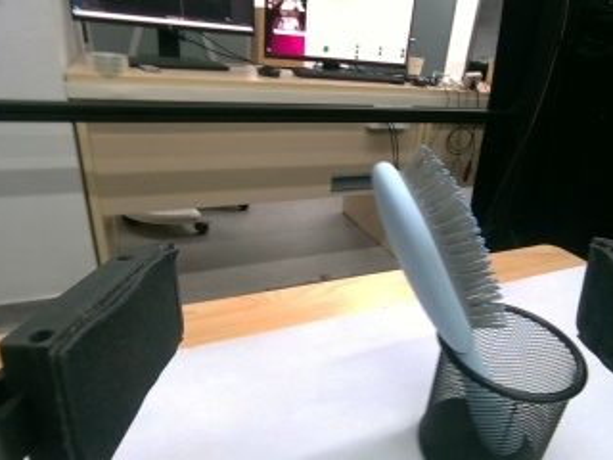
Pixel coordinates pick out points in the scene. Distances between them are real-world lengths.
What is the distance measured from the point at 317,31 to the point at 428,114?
2.190 ft

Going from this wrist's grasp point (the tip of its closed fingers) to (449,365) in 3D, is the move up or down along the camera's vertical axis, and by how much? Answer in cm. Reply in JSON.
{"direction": "down", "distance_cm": 7.6}

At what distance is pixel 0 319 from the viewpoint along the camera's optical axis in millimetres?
1317

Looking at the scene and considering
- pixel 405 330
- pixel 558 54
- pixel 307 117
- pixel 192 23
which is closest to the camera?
pixel 405 330

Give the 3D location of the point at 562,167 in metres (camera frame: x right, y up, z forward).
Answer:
(0.895, 0.218, 1.387)

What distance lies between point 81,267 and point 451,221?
1.38 metres

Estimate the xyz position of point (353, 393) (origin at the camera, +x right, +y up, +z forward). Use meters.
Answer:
(0.039, -0.134, 0.338)

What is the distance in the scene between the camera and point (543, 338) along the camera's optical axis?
27.3cm

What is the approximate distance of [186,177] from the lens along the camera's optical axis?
1.37 meters

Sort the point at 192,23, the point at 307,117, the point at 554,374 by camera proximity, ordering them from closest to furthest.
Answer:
the point at 554,374, the point at 307,117, the point at 192,23

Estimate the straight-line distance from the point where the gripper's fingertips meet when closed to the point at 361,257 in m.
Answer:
1.73

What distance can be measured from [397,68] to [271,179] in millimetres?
778

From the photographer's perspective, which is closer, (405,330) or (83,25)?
(405,330)

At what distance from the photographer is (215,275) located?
1634mm

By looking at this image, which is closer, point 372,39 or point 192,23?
point 192,23

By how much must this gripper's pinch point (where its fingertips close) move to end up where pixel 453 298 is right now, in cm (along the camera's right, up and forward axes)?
(5.5, -2.6, 8.8)

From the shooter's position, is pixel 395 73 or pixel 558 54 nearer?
pixel 558 54

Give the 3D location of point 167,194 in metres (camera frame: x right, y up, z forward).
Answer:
(-0.447, 0.115, 1.381)

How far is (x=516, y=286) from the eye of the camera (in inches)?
19.81

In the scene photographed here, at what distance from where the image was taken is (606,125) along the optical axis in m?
1.29

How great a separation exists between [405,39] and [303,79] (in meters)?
0.56

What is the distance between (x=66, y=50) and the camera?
1192 mm

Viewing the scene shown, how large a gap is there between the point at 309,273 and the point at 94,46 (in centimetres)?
138.4

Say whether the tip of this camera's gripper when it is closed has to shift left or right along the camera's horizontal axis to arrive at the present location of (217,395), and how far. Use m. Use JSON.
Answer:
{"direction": "left", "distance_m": 0.087}

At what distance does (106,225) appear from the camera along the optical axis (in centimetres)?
140.3

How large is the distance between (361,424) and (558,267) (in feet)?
1.45

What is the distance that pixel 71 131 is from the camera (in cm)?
117.9
